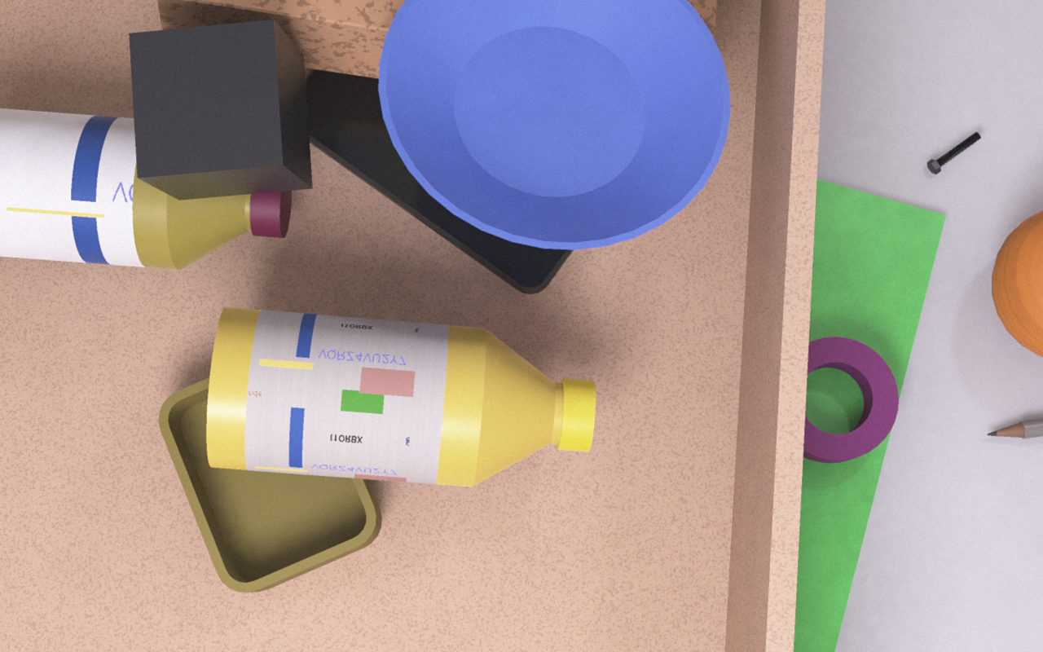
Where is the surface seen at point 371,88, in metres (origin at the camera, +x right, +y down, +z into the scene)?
(-0.069, -0.109, 0.728)

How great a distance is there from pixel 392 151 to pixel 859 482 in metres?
0.259

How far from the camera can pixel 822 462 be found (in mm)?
711

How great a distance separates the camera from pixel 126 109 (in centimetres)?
73.5

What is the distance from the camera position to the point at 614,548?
2.309ft

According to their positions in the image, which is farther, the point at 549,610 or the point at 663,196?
the point at 549,610

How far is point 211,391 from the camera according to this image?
2.036ft

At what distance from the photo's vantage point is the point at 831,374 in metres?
0.719

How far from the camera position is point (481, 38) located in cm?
64.7

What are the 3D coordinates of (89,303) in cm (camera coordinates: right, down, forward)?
(-19.7, -1.0, 72.1)

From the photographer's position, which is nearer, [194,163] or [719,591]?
[194,163]

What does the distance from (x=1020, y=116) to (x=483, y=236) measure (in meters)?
0.258

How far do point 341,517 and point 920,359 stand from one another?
0.893ft

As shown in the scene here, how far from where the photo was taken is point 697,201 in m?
0.728

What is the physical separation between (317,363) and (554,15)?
0.174 metres

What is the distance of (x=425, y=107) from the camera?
62.5cm
